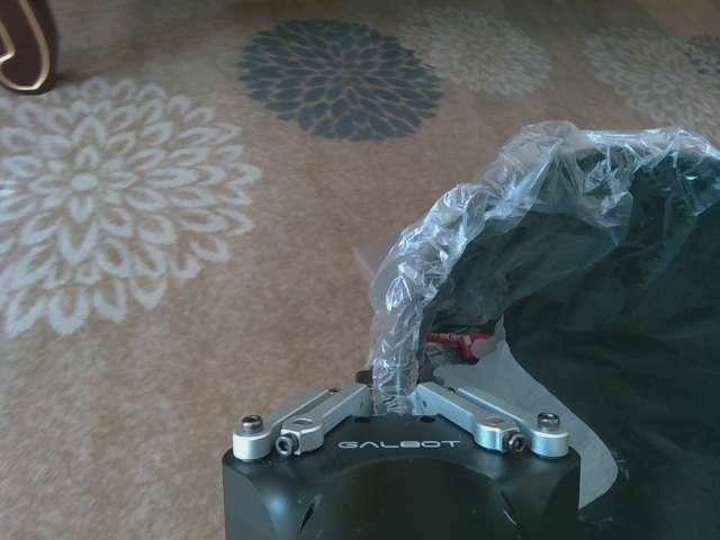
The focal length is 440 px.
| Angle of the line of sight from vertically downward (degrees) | 35 |
